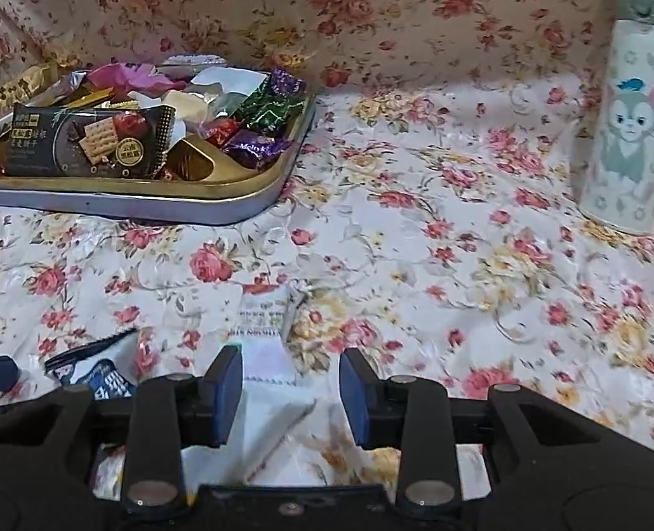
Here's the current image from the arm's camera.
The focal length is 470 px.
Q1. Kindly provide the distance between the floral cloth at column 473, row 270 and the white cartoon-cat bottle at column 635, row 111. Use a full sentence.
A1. A string stretched from the floral cloth at column 473, row 270 to the white cartoon-cat bottle at column 635, row 111 would measure 0.169 m.

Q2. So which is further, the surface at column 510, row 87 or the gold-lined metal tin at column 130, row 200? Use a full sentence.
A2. In this photo, of the surface at column 510, row 87 and the gold-lined metal tin at column 130, row 200, the more distant one is the surface at column 510, row 87.

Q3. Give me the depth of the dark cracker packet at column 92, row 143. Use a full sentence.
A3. Along the camera's viewing axis, the dark cracker packet at column 92, row 143 is 0.291 m out.

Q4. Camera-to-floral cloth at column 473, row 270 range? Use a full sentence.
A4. In camera coordinates, the floral cloth at column 473, row 270 has a depth of 0.275 m.

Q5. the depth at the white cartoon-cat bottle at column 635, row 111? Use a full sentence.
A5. In camera coordinates, the white cartoon-cat bottle at column 635, row 111 has a depth of 0.269 m.

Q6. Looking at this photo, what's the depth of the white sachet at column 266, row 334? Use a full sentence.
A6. The white sachet at column 266, row 334 sits 0.221 m from the camera.

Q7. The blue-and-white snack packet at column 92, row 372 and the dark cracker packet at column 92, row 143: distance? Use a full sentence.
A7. In the real scene, the blue-and-white snack packet at column 92, row 372 and the dark cracker packet at column 92, row 143 are separated by 0.180 m, point to point.

